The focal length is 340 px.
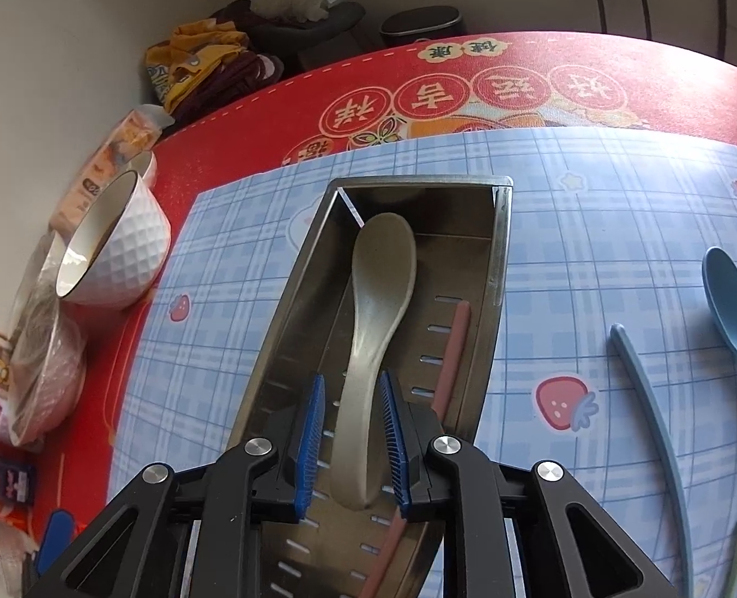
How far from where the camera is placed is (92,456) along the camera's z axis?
0.695 feet

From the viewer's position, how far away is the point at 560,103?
201mm

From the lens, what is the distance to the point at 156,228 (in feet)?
0.87

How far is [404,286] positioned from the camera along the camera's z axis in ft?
0.51

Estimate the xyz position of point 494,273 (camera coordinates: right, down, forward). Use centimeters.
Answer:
(4.8, -1.0, 12.1)

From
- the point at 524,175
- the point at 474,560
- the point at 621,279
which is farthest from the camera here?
the point at 524,175

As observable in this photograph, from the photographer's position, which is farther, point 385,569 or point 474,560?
point 385,569

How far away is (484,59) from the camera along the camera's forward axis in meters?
0.26

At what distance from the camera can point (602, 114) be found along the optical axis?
0.18 m

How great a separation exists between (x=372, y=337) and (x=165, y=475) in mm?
104

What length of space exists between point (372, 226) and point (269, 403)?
0.334 ft

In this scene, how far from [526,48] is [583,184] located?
0.688 feet

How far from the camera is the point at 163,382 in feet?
0.70

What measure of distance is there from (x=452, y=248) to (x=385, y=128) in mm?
136

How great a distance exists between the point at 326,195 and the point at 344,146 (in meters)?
0.11

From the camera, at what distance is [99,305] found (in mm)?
242

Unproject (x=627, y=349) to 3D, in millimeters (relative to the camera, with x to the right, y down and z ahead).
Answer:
(117, 22, 117)

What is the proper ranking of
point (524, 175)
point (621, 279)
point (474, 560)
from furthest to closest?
point (524, 175) > point (621, 279) > point (474, 560)

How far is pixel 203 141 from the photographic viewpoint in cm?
38.5

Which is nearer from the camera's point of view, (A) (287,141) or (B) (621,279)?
(B) (621,279)

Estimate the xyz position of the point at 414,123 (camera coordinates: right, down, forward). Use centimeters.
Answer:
(3.8, -13.9, 24.1)

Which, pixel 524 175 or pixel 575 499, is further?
pixel 524 175

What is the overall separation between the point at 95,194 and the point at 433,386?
1.951 ft
